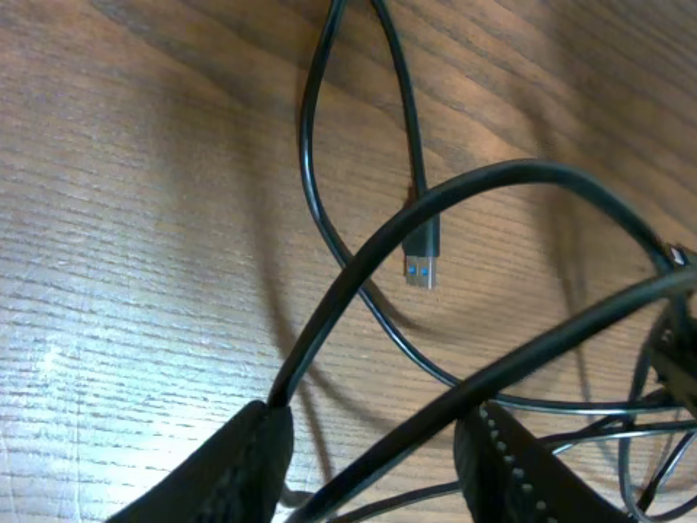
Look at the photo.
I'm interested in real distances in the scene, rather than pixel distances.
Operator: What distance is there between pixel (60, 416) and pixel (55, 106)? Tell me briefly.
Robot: The distance is about 10.2 centimetres.
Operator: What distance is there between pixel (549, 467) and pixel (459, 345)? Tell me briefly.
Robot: The distance is about 14.6 centimetres.
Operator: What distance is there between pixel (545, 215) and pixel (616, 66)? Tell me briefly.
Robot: The distance is about 7.7 centimetres.
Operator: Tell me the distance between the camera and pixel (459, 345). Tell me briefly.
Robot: Pixel (459, 345) sits about 21.0 centimetres away.
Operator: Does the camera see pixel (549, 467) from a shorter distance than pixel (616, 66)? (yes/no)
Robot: Yes
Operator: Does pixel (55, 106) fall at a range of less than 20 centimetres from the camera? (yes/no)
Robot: Yes
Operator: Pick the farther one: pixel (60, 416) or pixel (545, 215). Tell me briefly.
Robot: Pixel (545, 215), it's more distant.
